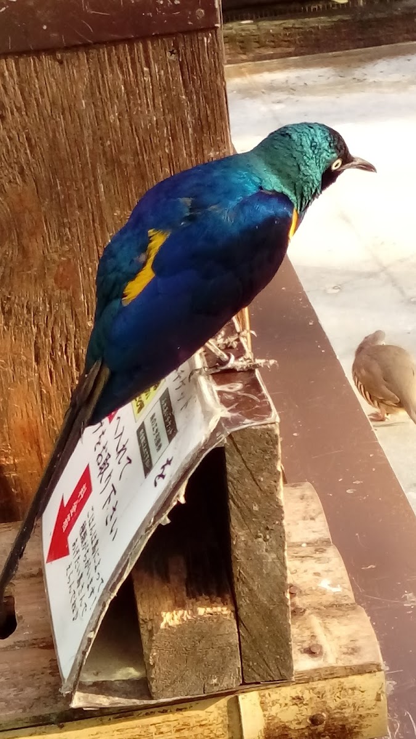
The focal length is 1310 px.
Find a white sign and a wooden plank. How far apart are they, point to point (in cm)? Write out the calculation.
White sign: at (116, 502), depth: about 50.5 cm
Wooden plank: at (258, 552), depth: about 49.6 cm
Gap across the image: about 5.7 cm
Depth gap = 50.5 - 49.6 = 0.9 cm
Straight-line distance = sqrt(gap across the image^2 + depth gap^2) = sqrt(5.7^2 + 0.9^2) = 5.8 cm
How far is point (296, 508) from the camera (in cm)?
63.8
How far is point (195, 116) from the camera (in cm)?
58.3
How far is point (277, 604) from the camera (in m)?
0.510
